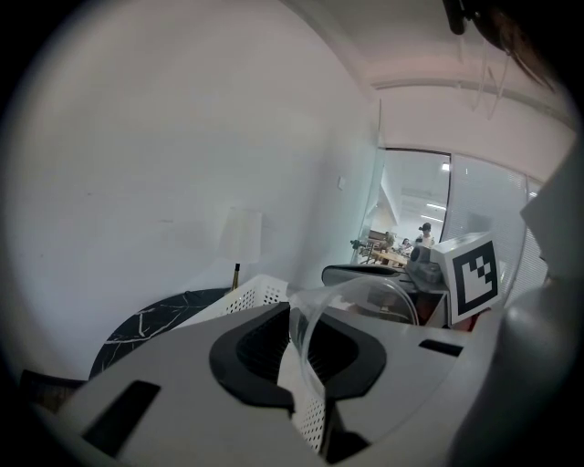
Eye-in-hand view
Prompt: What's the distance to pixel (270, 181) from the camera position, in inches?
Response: 24.3

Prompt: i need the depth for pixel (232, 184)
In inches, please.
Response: 19.9

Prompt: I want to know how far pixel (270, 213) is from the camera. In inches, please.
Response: 26.4

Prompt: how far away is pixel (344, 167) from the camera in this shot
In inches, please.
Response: 40.1

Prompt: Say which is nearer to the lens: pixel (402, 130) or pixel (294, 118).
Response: pixel (294, 118)

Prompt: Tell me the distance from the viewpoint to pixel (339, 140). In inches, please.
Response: 35.2

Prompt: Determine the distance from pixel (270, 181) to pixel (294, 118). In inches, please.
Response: 14.6

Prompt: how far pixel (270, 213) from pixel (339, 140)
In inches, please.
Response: 31.4

